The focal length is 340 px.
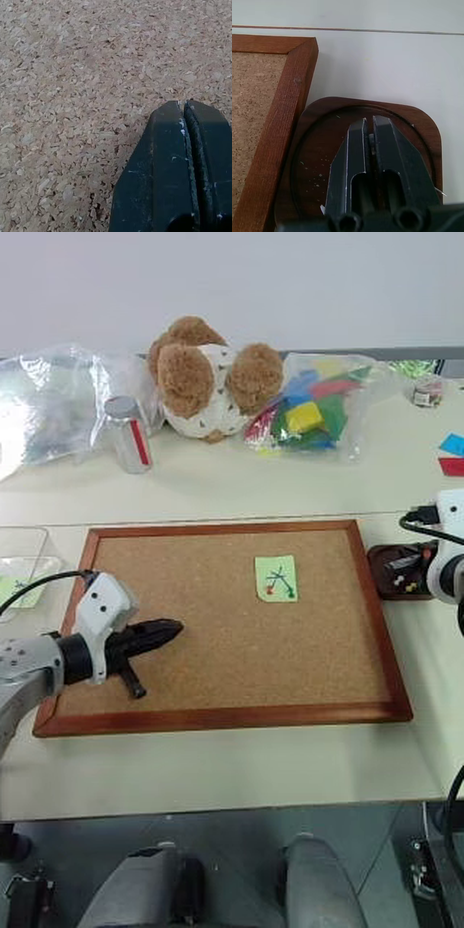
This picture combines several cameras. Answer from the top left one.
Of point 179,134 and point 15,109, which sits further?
point 15,109

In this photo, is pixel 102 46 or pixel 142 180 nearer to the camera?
pixel 142 180

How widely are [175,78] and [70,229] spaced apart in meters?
0.06

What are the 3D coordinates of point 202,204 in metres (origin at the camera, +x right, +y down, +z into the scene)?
(0.016, 0.017, 0.064)

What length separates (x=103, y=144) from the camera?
0.10 m

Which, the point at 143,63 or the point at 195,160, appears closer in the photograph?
the point at 195,160

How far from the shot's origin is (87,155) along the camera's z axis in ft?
0.33

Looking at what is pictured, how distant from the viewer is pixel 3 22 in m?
0.13

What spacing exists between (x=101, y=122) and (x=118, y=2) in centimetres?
5.5

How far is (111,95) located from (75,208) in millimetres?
37

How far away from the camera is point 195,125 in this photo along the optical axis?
3.29 inches

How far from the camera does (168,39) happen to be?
12.3 cm

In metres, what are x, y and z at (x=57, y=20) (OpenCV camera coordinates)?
(-0.022, -0.037, 0.130)

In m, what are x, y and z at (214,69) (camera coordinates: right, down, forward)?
(0.034, -0.016, 0.116)

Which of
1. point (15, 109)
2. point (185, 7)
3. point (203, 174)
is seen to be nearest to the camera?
point (203, 174)

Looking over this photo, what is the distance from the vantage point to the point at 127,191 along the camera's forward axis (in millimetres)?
68

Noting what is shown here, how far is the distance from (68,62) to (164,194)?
0.07 metres

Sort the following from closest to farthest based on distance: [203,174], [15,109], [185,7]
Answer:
[203,174]
[15,109]
[185,7]

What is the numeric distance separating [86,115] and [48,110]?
1.2cm

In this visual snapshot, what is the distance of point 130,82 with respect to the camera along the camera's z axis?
114 mm

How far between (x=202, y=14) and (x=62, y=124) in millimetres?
70

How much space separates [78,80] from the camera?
0.378 feet

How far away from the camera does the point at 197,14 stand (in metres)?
0.13
